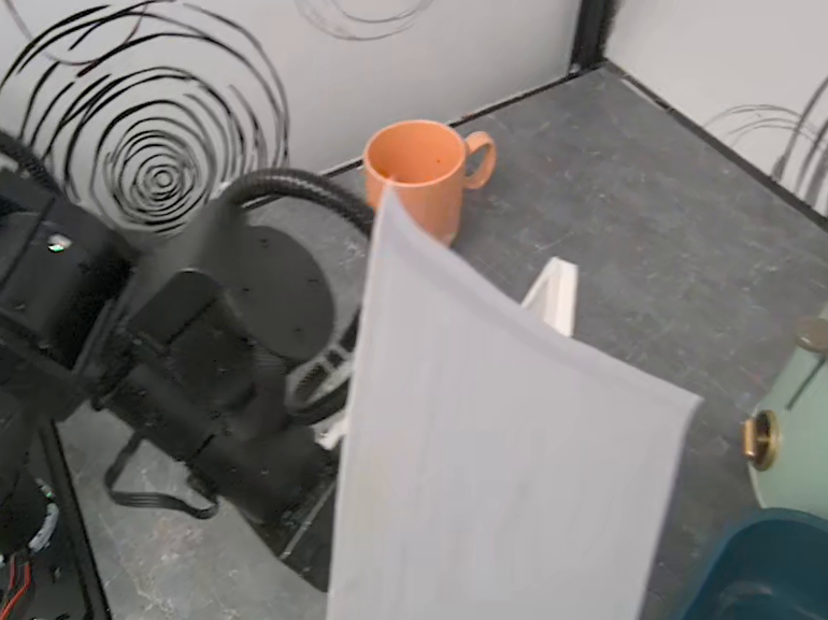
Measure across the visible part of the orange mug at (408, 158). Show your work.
Real span: about 9.7 cm
Edge pixels: (370, 139), (465, 188)
Apparent span = sqrt((465 - 370)^2 + (188 - 139)^2) = 107 px
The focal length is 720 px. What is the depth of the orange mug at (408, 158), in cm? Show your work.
Distance = focal length * real span / apparent span = 720 * 9.7 / 107 = 65.3 cm
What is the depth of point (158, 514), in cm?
56.4
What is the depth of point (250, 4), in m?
0.69
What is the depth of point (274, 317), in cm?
30.2
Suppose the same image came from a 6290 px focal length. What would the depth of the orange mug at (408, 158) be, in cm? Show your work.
Distance = focal length * real span / apparent span = 6290 * 9.7 / 107 = 570.2 cm
